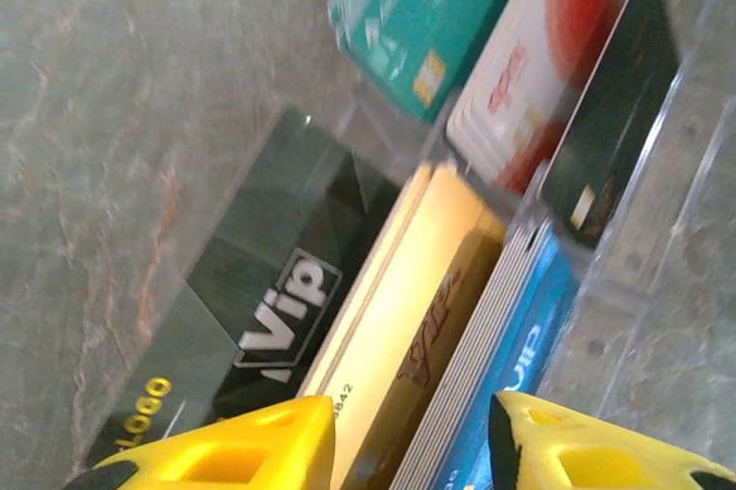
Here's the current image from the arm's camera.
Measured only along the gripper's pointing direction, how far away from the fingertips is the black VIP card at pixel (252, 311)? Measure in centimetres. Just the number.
2.3

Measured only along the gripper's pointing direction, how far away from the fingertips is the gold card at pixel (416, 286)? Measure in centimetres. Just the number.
3.5

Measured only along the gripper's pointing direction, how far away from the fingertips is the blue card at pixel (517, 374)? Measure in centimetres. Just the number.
3.9

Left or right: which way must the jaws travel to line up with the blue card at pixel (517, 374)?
right

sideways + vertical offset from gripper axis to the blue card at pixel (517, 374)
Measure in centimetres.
3.2 to the right and 2.3 down

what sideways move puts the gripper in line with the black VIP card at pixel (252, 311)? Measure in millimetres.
34 to the left

